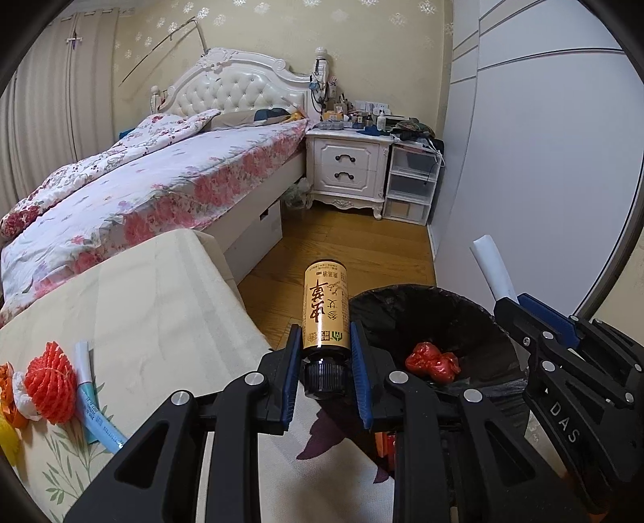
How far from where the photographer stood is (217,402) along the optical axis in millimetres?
69

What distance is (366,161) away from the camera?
1.406 metres

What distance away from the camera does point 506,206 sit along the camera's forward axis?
52.1 cm

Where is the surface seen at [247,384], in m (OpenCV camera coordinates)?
(-0.026, 0.038, 0.073)

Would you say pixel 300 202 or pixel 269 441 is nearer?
pixel 269 441

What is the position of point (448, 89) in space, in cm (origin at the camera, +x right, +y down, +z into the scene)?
(84.2, -123.5, 119.0)

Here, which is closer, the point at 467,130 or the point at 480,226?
the point at 480,226

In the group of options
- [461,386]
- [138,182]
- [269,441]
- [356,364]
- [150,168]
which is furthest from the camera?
[150,168]

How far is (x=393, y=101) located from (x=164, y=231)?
172.9cm

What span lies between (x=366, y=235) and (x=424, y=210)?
0.476 metres

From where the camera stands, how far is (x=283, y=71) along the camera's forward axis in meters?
1.396

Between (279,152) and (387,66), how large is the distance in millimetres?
1133

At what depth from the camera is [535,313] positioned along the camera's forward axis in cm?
11.4

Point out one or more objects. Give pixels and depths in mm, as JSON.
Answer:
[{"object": "table", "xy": [160, 306], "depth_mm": 188}, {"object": "yellow bottle", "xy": [325, 311], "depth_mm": 114}, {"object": "bin", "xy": [475, 317], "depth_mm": 284}]

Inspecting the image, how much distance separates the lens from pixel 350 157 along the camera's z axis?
1.406m

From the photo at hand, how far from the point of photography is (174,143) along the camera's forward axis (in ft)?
3.912

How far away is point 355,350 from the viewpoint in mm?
98

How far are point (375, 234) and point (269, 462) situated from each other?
1.462 meters
